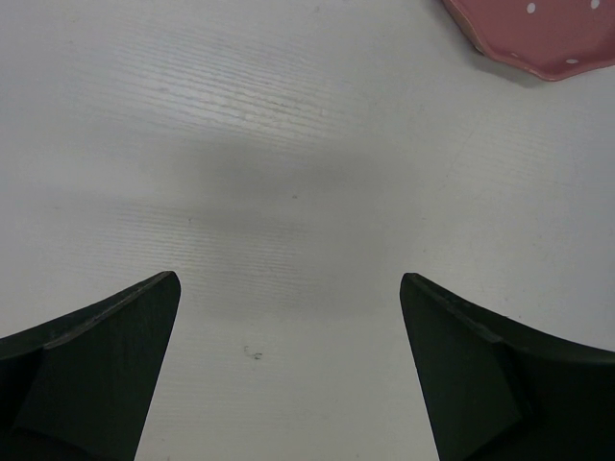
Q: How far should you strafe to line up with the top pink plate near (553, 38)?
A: right: 179 millimeters
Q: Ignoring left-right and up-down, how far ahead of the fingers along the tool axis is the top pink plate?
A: 190 millimeters
